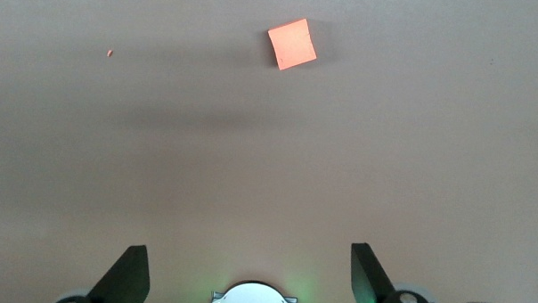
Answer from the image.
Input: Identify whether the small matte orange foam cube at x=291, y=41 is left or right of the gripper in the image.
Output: right
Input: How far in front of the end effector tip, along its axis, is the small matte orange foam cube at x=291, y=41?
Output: ~0.397 metres
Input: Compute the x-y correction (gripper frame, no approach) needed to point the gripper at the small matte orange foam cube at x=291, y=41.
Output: right: 0.044 metres / up: 0.144 metres
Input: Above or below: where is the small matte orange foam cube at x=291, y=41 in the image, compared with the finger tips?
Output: above
